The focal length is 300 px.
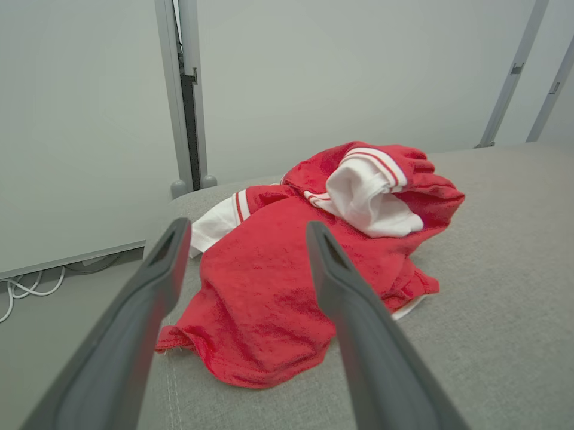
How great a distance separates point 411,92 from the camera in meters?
0.89

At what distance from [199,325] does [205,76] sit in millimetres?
563

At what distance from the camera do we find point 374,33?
2.415ft

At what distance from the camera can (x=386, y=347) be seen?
0.07m

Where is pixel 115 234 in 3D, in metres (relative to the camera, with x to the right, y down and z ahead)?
(-0.448, 0.051, 0.721)

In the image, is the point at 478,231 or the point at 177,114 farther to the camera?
the point at 177,114

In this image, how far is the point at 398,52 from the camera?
79.6cm

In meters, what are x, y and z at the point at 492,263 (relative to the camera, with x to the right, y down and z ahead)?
(0.219, 0.052, 0.336)

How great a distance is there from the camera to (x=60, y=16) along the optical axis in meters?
0.45

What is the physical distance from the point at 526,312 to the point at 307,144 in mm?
643

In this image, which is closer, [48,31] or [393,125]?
[48,31]

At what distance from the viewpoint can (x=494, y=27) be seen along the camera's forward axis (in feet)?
2.90

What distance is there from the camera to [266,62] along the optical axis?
661 mm

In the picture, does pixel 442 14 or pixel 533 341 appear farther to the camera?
pixel 442 14

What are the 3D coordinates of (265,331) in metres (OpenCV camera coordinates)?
(-0.016, 0.086, 0.216)

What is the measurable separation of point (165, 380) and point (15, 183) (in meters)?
0.60

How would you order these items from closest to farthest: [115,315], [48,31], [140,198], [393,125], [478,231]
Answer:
[115,315], [478,231], [48,31], [140,198], [393,125]

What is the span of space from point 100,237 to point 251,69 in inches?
22.00

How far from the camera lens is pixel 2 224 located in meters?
0.57

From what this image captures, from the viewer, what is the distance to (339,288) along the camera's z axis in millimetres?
82

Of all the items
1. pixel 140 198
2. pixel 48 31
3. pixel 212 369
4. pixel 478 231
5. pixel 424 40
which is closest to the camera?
pixel 212 369

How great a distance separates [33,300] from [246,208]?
2.430ft

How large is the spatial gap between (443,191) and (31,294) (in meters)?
0.92
